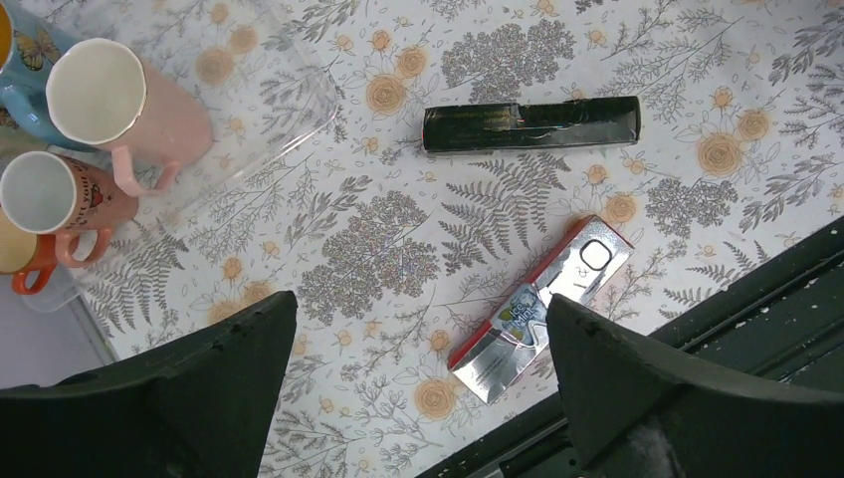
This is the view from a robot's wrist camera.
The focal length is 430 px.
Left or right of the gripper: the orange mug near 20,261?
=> Left.
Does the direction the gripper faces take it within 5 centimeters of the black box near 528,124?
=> No.
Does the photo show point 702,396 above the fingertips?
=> No.
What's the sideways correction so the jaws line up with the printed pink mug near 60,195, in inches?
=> Left by 12.6 inches.
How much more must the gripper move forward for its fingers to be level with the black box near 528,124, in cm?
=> 23.5 centimeters.
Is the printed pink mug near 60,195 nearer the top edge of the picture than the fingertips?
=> Yes.
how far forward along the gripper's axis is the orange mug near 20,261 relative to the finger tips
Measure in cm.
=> 15.6 centimeters.
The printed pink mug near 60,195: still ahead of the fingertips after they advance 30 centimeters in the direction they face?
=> No.
